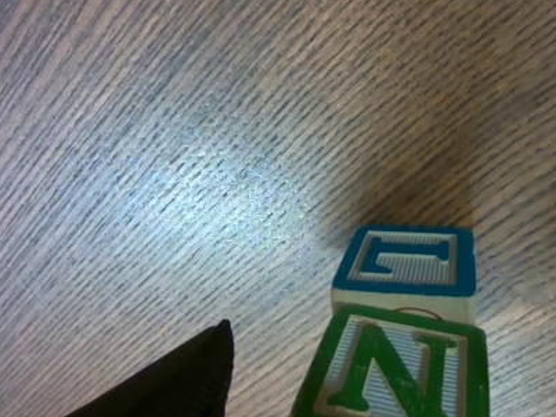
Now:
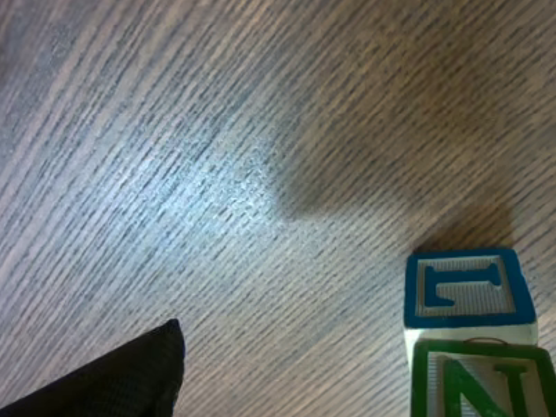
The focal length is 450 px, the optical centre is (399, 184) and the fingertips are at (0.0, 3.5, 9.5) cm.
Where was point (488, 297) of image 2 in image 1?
[431, 270]
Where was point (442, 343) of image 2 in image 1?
[369, 308]
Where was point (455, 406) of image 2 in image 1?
[362, 369]
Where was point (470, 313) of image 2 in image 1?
[407, 282]
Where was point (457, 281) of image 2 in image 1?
[401, 253]
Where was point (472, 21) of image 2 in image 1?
out of view
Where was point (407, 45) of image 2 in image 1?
out of view
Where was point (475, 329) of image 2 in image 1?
[406, 296]
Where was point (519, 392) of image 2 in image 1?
[439, 366]
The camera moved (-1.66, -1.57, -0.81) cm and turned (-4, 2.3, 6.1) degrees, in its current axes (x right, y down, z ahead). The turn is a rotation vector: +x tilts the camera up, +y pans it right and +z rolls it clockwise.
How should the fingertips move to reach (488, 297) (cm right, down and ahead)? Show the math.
Match in image 1: (431, 270)
Lens distortion: small
With the camera's turn undone = (431, 270) rotated by (4, -2.3, -6.1) degrees = (420, 235)
Parallax in x = 420 - 488 = -68 px
Pixels from centre = 420 - 399 = 21 px
Depth = (focal length · move right - pixels from centre · move ahead) / parallax = (450 · (-1.66) - 21 · (-0.81)) / (-68) = (-747 - (-17.01)) / (-68) = -729.99 / (-68) = 10.7 cm
Right of the camera = (x - centre x) · depth / focal length = (488 - 399) · 10.7 / 450 = 2.1 cm
Down from the camera = (y - centre y) · depth / focal length = (297 - 184) · 10.7 / 450 = 2.7 cm
Offset = (right, down, depth) - fingertips = (2.1, 2.7, 10.7) - (0.0, 3.5, 9.5) = (2.1, -0.8, 1.2) cm
Would the fingertips close on that exact spot? maybe
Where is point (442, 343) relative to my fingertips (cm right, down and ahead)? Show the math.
Match in image 1: (369, 308)
Lens distortion: small
With the camera's turn undone = (369, 308) rotated by (4, -2.3, -6.1) degrees = (363, 279)
Parallax in x = 363 - 442 = -79 px
Pixels from centre = 363 - 399 = -36 px
Depth = (focal length · move right - pixels from centre · move ahead) / parallax = (450 · (-1.66) - (-36) · (-0.81)) / (-79) = (-747 - 29.16) / (-79) = -776.16 / (-79) = 9.8 cm
Right of the camera = (x - centre x) · depth / focal length = (442 - 399) · 9.8 / 450 = 0.9 cm
Down from the camera = (y - centre y) · depth / focal length = (343 - 184) · 9.8 / 450 = 3.5 cm
Offset = (right, down, depth) - fingertips = (0.9, 3.5, 9.8) - (0.0, 3.5, 9.5) = (0.9, 0.0, 0.3) cm
Would the fingertips close on that exact spot? yes
